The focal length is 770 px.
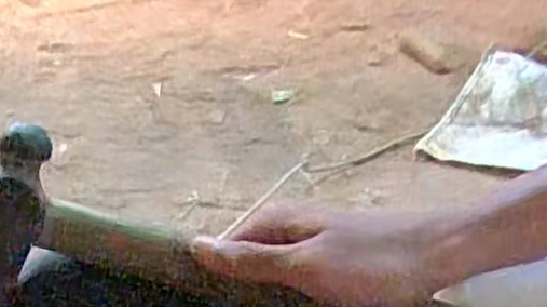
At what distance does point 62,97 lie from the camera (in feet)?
6.564

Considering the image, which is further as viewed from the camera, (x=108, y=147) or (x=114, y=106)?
(x=114, y=106)

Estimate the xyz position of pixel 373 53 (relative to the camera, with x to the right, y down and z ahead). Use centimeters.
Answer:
(26.2, -26.2, 204.9)

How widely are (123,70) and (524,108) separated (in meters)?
1.052

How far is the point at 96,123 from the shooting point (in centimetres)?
180.7

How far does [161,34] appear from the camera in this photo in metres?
2.305

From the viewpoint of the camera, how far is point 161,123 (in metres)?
1.805

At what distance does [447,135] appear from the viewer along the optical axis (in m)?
1.715

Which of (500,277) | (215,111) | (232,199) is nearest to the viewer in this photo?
(500,277)

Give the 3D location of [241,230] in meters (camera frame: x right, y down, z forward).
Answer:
(-0.061, 0.146, 1.449)

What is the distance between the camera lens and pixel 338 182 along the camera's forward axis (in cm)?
160.9

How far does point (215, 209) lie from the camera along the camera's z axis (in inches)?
58.93

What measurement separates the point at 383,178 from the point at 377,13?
755mm

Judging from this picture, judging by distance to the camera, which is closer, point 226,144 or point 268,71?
point 226,144

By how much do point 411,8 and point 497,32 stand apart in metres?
0.277

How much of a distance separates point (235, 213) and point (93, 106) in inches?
24.95

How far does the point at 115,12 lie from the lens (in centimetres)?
247.3

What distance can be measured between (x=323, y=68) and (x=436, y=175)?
0.493 m

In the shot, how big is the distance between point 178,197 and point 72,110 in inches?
20.33

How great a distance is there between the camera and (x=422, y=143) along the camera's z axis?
1.720 meters

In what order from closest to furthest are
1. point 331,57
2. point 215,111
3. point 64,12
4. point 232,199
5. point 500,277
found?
point 500,277, point 232,199, point 215,111, point 331,57, point 64,12

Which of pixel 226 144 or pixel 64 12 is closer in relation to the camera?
pixel 226 144

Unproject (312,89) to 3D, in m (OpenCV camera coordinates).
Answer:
(0.095, -0.158, 1.906)
